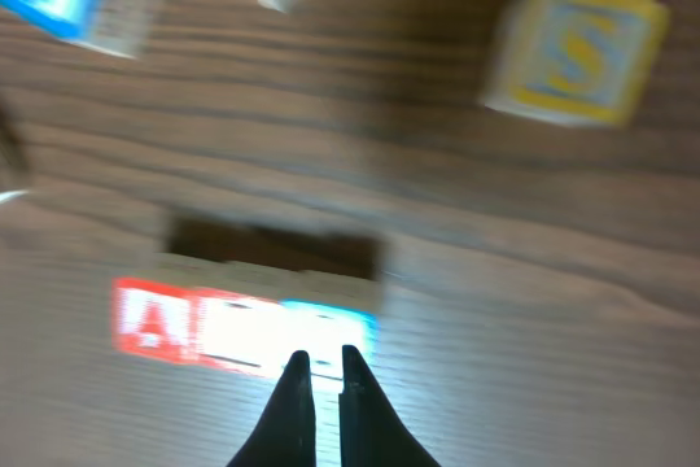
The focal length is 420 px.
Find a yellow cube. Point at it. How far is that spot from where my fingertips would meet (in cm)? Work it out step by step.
Where the fingertips would meet: pixel (313, 386), depth ≈ 9.5 cm
Yellow cube: pixel (580, 44), depth ≈ 10.6 cm
Forward = object depth - fingertip depth = 10.6 - 9.5 = 1.1 cm
Right of the fingertips ≈ 6.8 cm
Down from the fingertips ≈ -8.2 cm
Total distance = √(forward² + right² + down²) = √(1.1² + 6.8² + (-8.2)²) = 10.7 cm
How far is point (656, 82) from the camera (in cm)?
13.0
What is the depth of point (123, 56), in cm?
15.6
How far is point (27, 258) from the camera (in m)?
0.187
